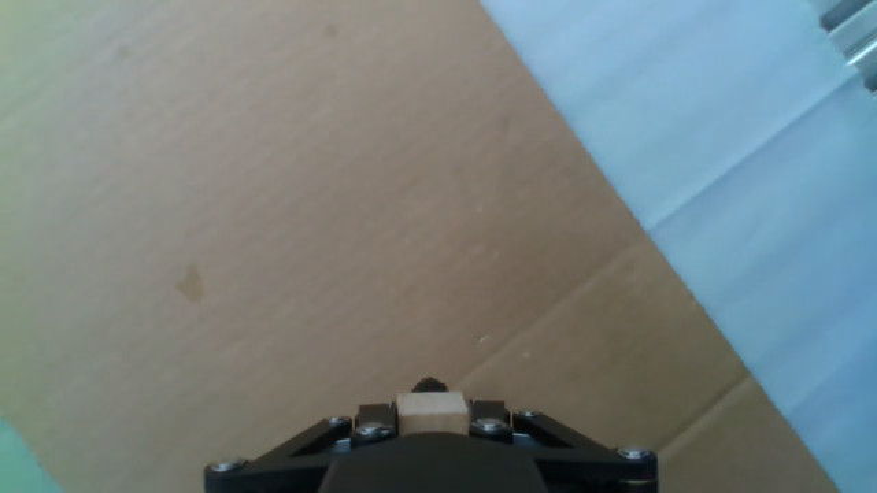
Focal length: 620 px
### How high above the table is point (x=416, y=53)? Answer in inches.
About 0.0 inches.

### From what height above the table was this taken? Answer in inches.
About 11.6 inches.

